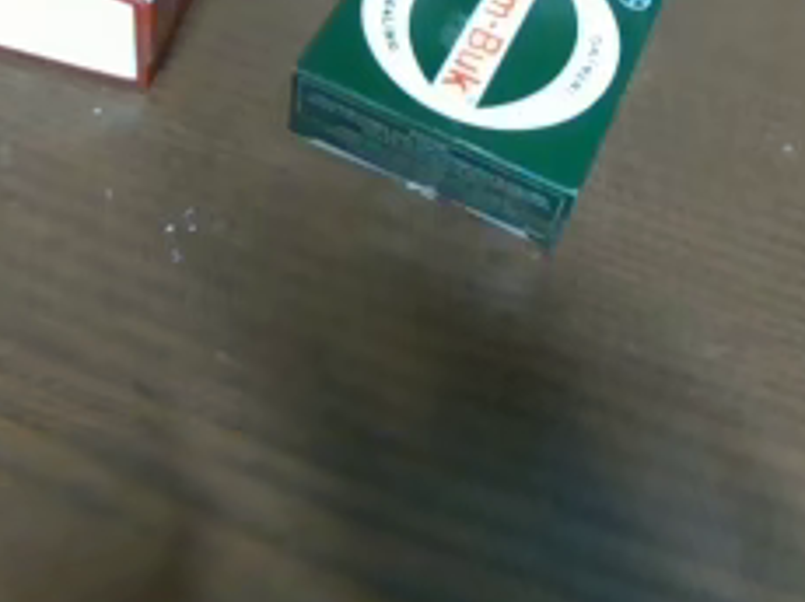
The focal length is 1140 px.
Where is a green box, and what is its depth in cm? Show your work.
Position in the image: (470, 61)
Edge pixels: (342, 1), (611, 120)
Apparent size = √((611 - 342)² + (120 - 1)²) = 294 px
Real size ≈ 6.2 cm
Distance from the camera = focal length · real size / apparent size = 1140 · 6.2 / 294 = 24.0 cm
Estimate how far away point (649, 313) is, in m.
0.238
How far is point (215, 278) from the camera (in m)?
0.224
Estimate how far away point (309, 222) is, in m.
0.236
